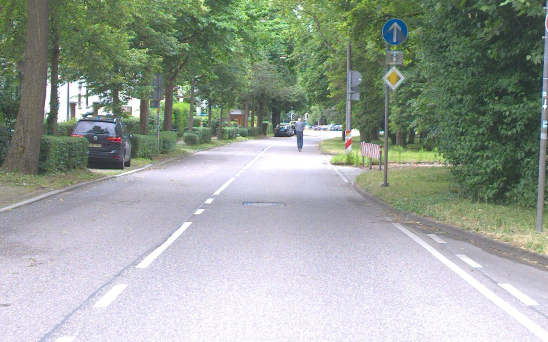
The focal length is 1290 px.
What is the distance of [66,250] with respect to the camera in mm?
15982

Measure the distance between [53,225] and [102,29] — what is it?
14142 millimetres

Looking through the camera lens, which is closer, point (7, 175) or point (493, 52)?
point (493, 52)

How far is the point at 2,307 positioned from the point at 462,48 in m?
13.1

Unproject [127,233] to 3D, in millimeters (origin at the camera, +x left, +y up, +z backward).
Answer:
(2112, -903, -18716)

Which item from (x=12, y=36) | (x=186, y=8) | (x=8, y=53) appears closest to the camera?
(x=12, y=36)

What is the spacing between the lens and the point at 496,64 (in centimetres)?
2075

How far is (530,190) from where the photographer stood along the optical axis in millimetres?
19863

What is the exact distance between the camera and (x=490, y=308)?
1118 centimetres

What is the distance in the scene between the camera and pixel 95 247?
1650 centimetres

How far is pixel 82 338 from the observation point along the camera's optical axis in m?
9.43

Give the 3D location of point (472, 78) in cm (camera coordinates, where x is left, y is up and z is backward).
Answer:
(-336, 156, -2189)

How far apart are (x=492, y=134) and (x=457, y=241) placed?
3578 mm

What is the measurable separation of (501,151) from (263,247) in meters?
5.69

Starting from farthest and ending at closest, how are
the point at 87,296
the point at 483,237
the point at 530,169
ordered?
the point at 530,169 → the point at 483,237 → the point at 87,296

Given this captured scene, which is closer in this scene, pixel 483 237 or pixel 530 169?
pixel 483 237

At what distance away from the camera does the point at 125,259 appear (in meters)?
15.0

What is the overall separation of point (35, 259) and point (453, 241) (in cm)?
606

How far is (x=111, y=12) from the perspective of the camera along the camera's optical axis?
113 feet

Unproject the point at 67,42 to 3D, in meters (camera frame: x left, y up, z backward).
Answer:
(5.54, 3.43, -34.77)

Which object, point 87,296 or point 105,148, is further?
point 105,148

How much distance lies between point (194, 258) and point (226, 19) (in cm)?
3618

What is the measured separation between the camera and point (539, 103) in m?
19.4
